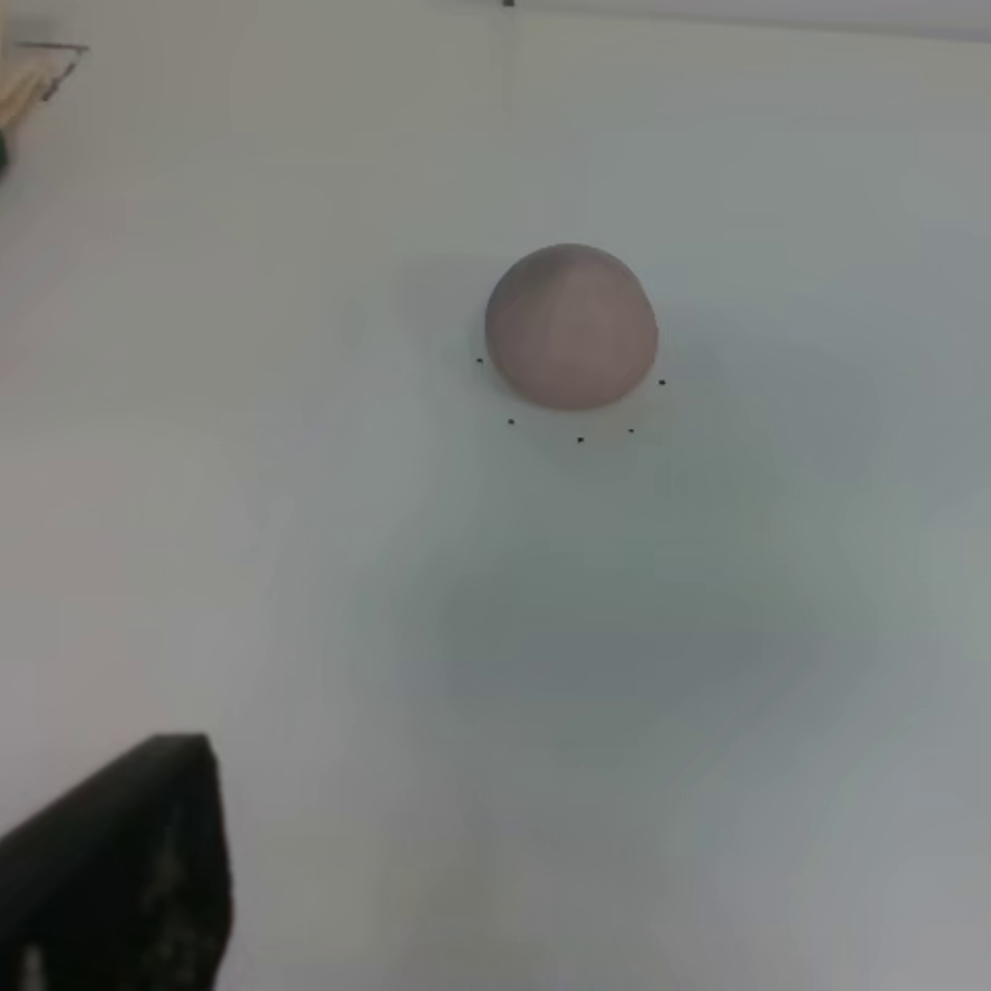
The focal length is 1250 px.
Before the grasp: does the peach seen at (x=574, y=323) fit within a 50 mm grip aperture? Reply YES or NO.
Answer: NO
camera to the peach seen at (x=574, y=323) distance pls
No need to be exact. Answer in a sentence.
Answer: The peach seen at (x=574, y=323) lies at roughly 44 cm from the camera.
